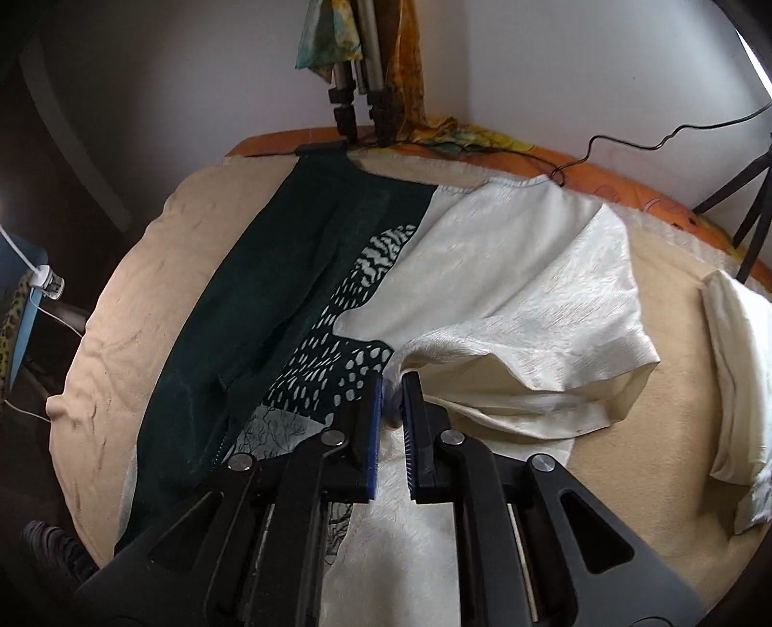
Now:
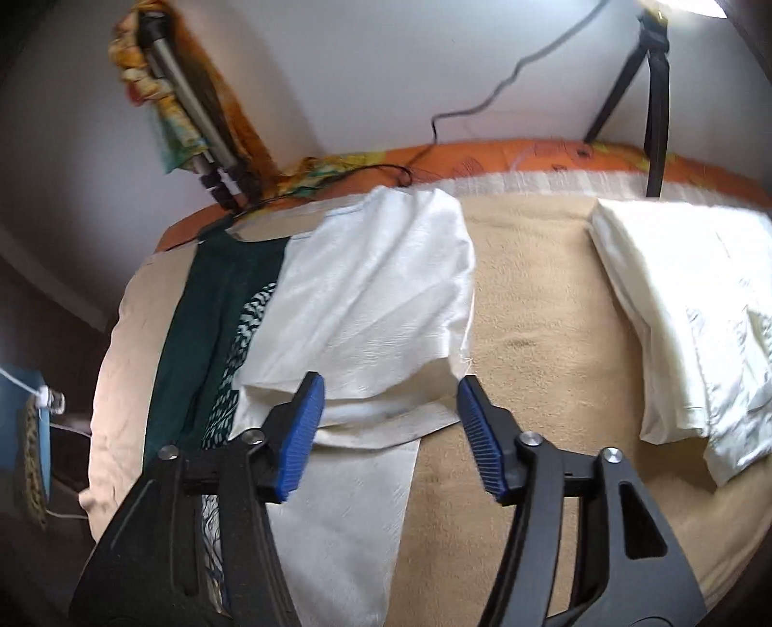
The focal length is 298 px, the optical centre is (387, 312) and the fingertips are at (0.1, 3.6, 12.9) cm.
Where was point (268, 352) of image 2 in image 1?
[401, 303]
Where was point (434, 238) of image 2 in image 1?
[606, 249]
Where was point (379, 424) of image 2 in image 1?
[544, 414]
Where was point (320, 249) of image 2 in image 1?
[480, 211]
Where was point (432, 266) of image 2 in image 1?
[605, 277]
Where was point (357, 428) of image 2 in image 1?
[518, 415]
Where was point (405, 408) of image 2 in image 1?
[574, 404]
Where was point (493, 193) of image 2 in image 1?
[634, 226]
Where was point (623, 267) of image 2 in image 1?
[728, 330]
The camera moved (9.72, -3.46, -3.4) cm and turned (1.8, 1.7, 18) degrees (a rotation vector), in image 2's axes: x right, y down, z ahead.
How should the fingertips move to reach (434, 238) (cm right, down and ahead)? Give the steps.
Same point in image 1: (606, 249)
Lens distortion: too large to triangulate
Depth: about 21.2 cm
Right of the camera: about 3.5 cm
Down from the camera: about -5.4 cm
From the fingertips = (right, down, depth) - fingertips = (3.5, -5.4, 21.2) - (0.1, 3.6, 12.9) = (3.4, -9.0, 8.3) cm
Between the fingers? no
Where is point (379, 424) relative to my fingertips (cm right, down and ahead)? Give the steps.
Same point in image 1: (544, 414)
Lens distortion: too large to triangulate
Depth: about 16.4 cm
Right of the camera: about -0.5 cm
Down from the camera: about 6.5 cm
From the fingertips = (right, down, depth) - fingertips = (-0.5, 6.5, 16.4) - (0.1, 3.6, 12.9) = (-0.6, 2.9, 3.5) cm
Between the fingers? no
